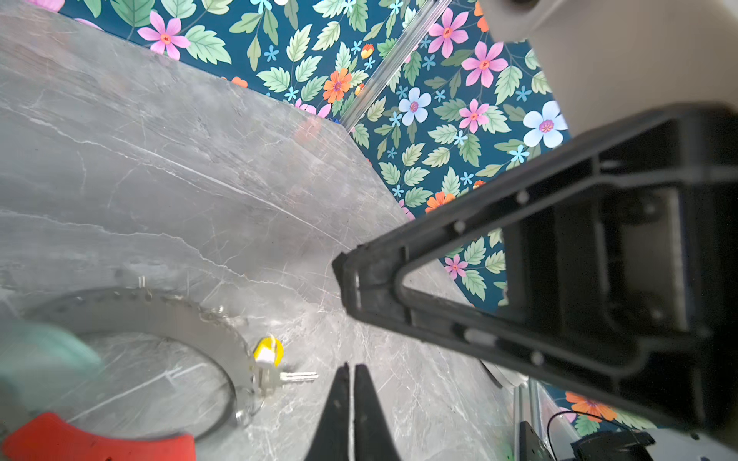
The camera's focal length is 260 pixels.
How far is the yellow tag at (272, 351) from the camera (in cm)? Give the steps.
Physical size: about 2.4 cm
Opposite edges: (256, 348), (283, 353)
Size in pixels = sqrt((283 - 256)^2 + (353 - 348)^2) = 27 px
Depth = focal length * physical size / size in pixels = 260 * 2.4 / 27 = 23.1 cm
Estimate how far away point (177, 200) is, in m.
0.246
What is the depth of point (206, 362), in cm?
18.8
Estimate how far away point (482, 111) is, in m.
0.606
